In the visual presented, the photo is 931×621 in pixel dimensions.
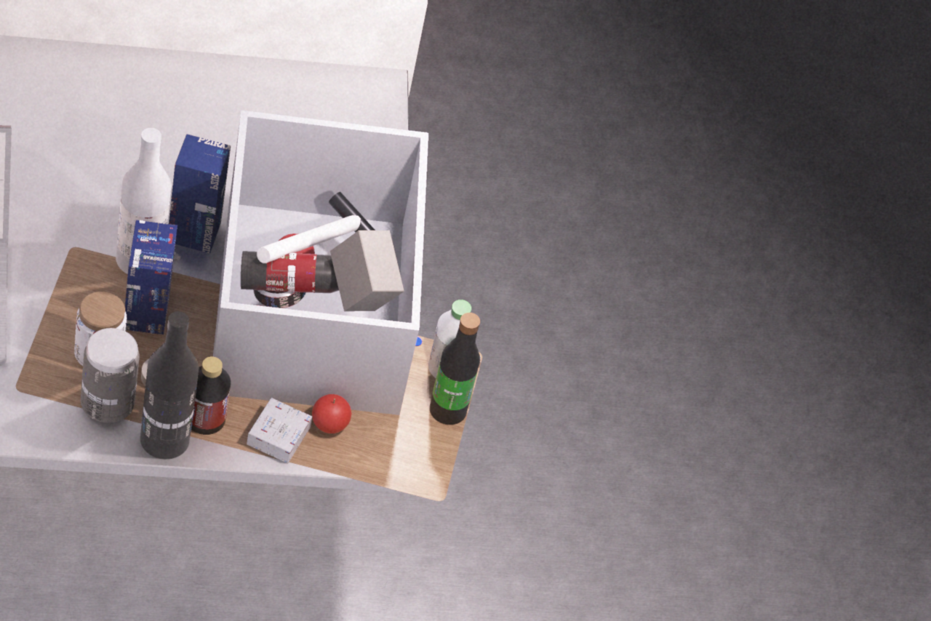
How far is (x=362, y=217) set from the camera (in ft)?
14.760

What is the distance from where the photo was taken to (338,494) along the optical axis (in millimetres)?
5125

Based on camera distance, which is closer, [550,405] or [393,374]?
[393,374]

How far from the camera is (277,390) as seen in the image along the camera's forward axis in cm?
433.6

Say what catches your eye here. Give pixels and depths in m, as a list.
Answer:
- bottle (142,195): 4.318 m

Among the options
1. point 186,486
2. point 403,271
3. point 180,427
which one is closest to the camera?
point 180,427

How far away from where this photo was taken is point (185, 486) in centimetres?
508.6

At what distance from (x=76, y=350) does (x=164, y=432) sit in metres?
0.229

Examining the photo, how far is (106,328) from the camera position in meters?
4.257

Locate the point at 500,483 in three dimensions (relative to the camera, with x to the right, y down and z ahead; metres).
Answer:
(0.066, 0.322, 5.196)

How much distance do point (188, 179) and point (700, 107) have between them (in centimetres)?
175.7

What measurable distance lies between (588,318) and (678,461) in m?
0.363

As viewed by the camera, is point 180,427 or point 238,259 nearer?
point 180,427

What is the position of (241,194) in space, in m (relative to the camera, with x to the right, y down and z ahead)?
(-0.366, -0.190, 4.568)

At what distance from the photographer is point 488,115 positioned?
5763 millimetres

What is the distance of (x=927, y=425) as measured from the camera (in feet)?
17.826

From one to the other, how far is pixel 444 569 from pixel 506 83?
1224 millimetres

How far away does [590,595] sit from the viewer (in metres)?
5.072
